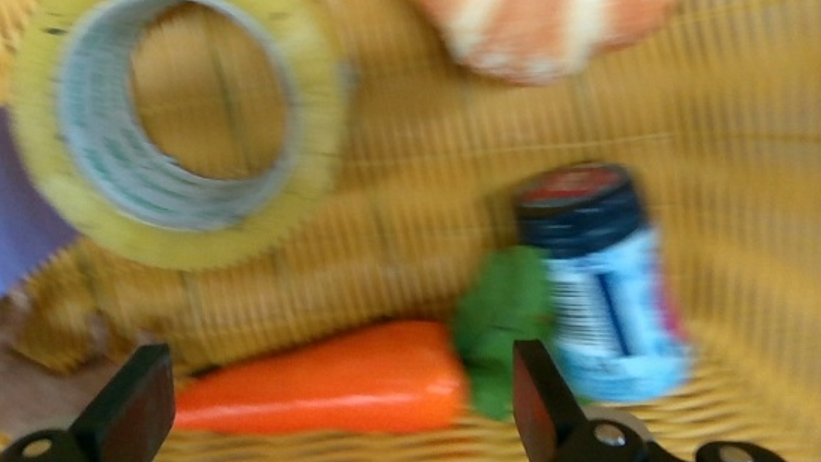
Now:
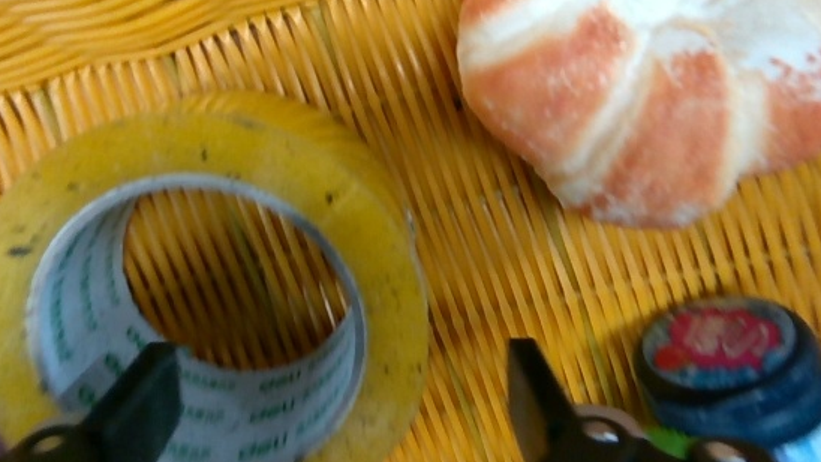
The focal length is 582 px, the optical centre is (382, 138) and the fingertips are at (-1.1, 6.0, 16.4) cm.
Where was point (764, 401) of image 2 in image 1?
[591, 217]
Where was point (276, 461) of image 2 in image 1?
[223, 219]
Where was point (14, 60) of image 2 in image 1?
out of view
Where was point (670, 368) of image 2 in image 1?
[531, 203]
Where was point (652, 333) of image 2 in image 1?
[527, 186]
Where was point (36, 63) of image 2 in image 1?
out of view
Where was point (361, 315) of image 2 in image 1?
[294, 109]
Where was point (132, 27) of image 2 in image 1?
out of view
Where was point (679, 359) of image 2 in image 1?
[539, 197]
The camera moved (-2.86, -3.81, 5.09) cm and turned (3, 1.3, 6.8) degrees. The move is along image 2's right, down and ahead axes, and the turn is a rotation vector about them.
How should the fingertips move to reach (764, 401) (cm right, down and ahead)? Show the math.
In image 1: (591, 217)
Lens distortion: small
Without the rotation = (591, 217) rotated by (-3, -1.3, -6.8) degrees = (587, 223)
Parallax in y = 223 − 401 = -178 px
Pixels from centre = 223 − 138 = 85 px
Depth = (focal length × move down − pixels from centre × move ahead) / parallax = (582 × (-3.81) − 85 × 5.09) / (-178) = (-2217.42 − 432.65) / (-178) = -2650.07 / (-178) = 14.9 cm
Right of the camera = (x − centre x) × depth / focal length = (764 − 382) × 14.9 / 582 = 9.8 cm
Down from the camera = (y − centre y) × depth / focal length = (401 − 138) × 14.9 / 582 = 6.7 cm
From the fingertips = (right, down, depth) − fingertips = (9.8, 6.7, 14.9) − (-1.1, 6.0, 16.4) = (10.9, 0.7, -1.5) cm
Would closing now pinch that exact spot? no
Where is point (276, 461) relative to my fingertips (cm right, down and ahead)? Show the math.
In image 1: (223, 219)
Lens distortion: small
Without the rotation = (223, 219) rotated by (-3, -1.3, -6.8) degrees = (220, 270)
Parallax in y = 270 − 461 = -191 px
Pixels from centre = 270 − 138 = 132 px
Depth = (focal length × move down − pixels from centre × move ahead) / parallax = (582 × (-3.81) − 132 × 5.09) / (-191) = (-2217.42 − 671.88) / (-191) = -2889.3 / (-191) = 15.1 cm
Right of the camera = (x − centre x) × depth / focal length = (276 − 382) × 15.1 / 582 = -2.8 cm
Down from the camera = (y − centre y) × depth / focal length = (461 − 138) × 15.1 / 582 = 8.4 cm
From the fingertips = (right, down, depth) − fingertips = (-2.8, 8.4, 15.1) − (-1.1, 6.0, 16.4) = (-1.7, 2.4, -1.3) cm
Would closing now pinch that exact spot? no
